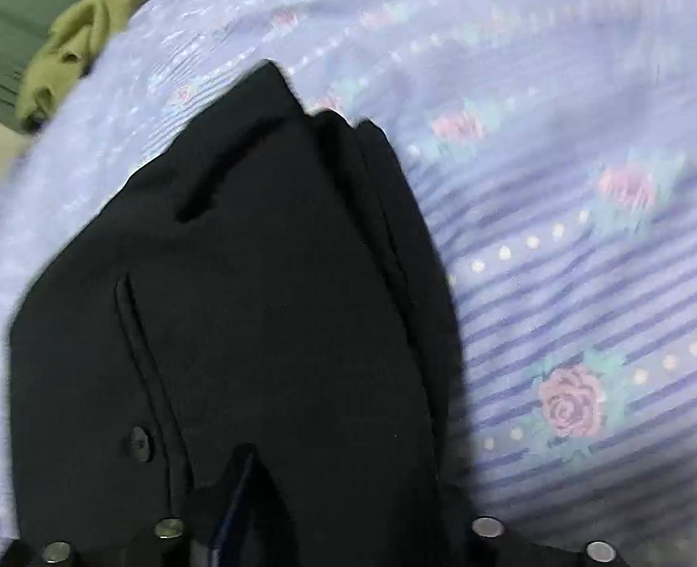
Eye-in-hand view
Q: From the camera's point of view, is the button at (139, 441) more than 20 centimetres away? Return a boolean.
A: False
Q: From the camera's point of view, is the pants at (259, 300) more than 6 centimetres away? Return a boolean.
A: True
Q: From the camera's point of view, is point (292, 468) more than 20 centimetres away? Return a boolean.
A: False
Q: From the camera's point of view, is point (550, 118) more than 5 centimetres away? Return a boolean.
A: True
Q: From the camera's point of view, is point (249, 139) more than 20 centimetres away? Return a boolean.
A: False
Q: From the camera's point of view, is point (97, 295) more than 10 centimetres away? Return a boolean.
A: True
